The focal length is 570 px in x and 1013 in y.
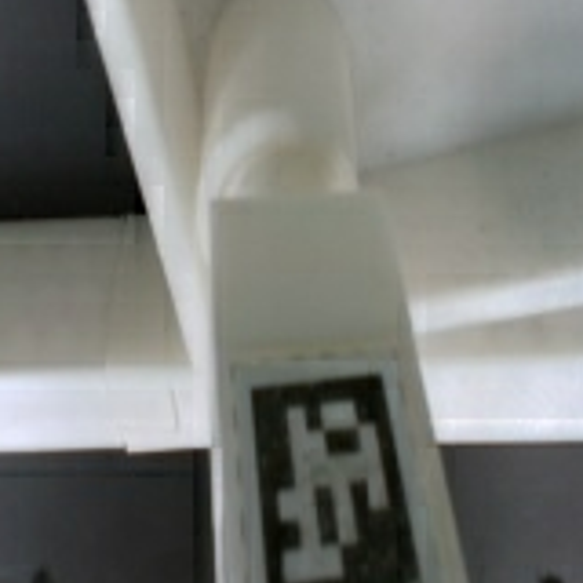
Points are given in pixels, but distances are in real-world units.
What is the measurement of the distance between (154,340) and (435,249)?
0.229ft

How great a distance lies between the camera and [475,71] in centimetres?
13.6

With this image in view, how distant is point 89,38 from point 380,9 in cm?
6.7

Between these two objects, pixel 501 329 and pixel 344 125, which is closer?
pixel 344 125

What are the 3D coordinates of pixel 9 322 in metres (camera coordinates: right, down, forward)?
(-0.074, 0.005, 0.146)

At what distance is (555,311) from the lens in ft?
0.452

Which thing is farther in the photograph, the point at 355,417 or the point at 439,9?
the point at 439,9

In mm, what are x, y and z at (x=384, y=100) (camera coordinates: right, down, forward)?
(22, -25, 139)

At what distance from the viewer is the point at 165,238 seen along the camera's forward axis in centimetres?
11.8

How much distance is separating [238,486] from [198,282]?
5.0 cm

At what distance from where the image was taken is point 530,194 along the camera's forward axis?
140 mm

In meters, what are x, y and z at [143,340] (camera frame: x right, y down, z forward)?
(-0.037, 0.007, 0.144)

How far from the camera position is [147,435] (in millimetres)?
152

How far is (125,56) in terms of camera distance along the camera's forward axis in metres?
0.099

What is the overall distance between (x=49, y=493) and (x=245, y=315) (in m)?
0.169

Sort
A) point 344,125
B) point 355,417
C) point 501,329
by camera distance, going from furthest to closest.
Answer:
point 501,329 → point 344,125 → point 355,417

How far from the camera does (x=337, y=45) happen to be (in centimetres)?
12.4

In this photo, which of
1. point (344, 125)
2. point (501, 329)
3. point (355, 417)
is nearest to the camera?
point (355, 417)

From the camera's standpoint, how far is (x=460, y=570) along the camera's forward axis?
7.6cm

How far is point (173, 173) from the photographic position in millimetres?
113

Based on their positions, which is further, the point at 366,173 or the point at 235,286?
the point at 366,173

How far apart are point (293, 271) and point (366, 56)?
0.166 feet
